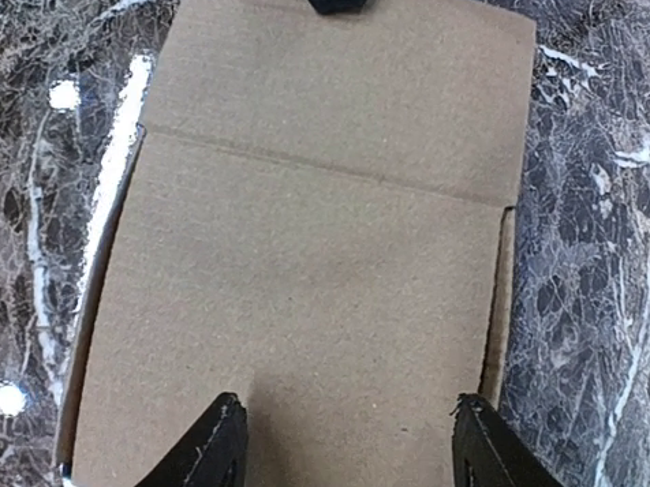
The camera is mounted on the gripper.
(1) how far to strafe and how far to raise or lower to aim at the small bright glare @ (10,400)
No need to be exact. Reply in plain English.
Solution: Move the gripper 5 inches to the left and 2 inches down.
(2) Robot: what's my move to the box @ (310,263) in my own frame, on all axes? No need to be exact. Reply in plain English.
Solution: Shift 0 inches to the left, 1 inch up and 1 inch forward.
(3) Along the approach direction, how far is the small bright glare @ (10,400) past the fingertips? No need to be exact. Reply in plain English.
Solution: Close to 1 inch.
